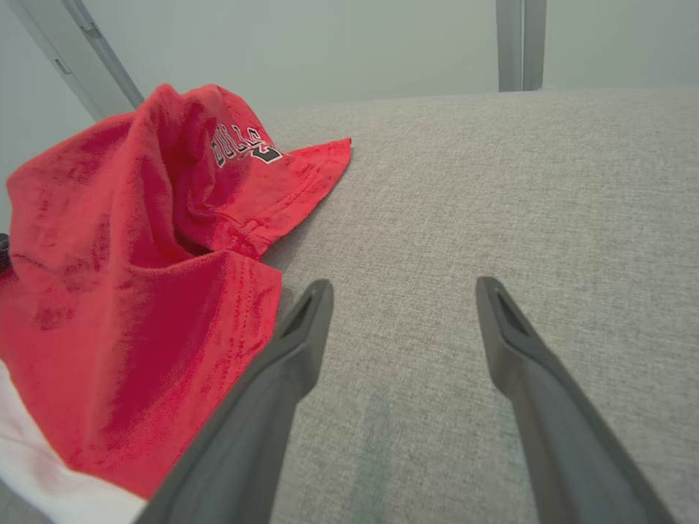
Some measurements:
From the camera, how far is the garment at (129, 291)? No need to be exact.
15 cm.
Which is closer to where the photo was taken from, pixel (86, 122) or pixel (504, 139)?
Pixel (504, 139).
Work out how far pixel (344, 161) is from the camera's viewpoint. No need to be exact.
27 cm.
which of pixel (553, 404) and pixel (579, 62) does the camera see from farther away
Pixel (579, 62).
